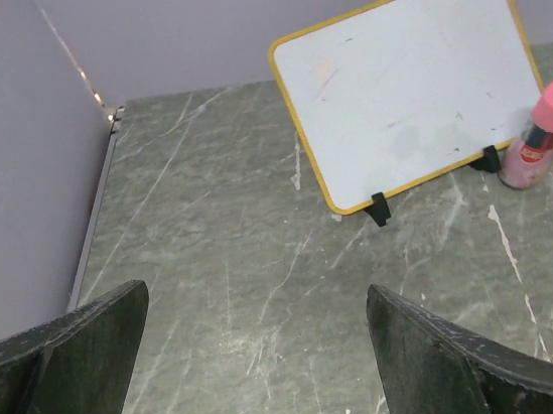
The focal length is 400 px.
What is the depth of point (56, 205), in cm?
51.8
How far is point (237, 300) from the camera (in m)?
0.45
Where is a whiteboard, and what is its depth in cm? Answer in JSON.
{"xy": [398, 88], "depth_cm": 45.5}
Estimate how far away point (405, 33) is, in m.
0.45
